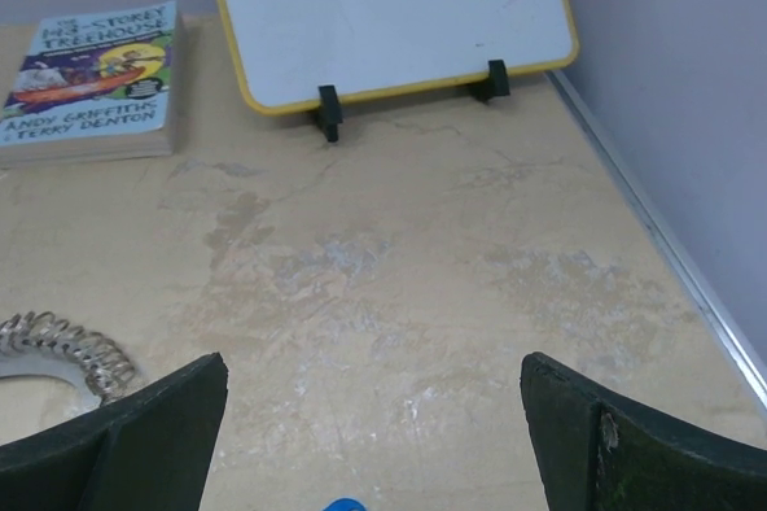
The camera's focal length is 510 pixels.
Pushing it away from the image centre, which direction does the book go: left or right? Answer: left
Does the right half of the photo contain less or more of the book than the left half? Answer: less
